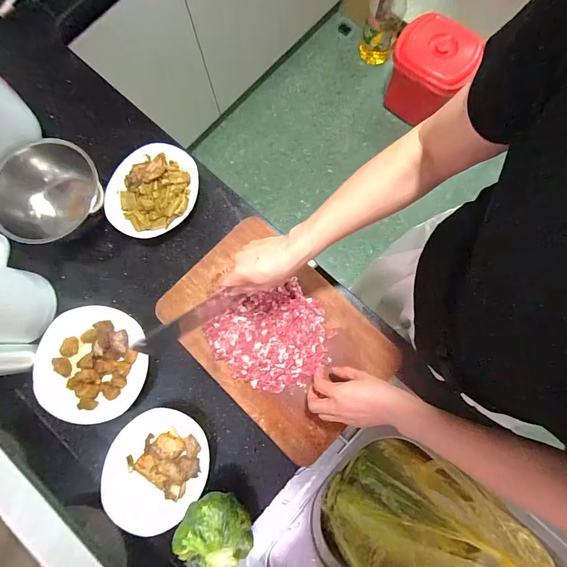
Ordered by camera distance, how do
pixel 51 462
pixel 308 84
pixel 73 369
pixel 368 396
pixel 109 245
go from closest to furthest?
1. pixel 368 396
2. pixel 51 462
3. pixel 73 369
4. pixel 109 245
5. pixel 308 84

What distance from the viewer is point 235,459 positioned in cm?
57.7

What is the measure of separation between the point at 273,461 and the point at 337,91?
1.554 m

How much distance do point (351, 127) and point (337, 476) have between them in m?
1.412

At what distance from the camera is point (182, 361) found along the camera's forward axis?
0.616m

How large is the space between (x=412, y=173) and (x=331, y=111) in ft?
4.250

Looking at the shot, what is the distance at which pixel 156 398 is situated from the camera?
58.8 centimetres

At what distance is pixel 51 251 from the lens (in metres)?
0.635

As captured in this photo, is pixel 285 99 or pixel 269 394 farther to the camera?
pixel 285 99

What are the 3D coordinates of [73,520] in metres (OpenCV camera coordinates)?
(-0.306, 0.344, 0.478)

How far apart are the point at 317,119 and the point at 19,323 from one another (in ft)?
4.564

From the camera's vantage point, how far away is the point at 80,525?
0.481 meters

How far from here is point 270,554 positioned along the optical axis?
552 millimetres

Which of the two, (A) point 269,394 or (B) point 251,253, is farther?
(A) point 269,394

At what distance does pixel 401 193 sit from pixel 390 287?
245 millimetres

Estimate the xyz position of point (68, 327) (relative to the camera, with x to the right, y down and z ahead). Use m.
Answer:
(-0.391, 0.080, 0.599)

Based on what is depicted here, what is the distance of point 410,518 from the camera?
21.49 inches

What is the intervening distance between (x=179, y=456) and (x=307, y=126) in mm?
1410

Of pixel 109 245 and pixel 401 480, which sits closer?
pixel 401 480

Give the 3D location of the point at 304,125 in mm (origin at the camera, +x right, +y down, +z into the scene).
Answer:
(97, -719, 1500)

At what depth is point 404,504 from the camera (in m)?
0.558

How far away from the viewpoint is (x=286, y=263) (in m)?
0.460

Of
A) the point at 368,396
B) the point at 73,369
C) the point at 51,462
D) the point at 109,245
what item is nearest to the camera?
the point at 368,396
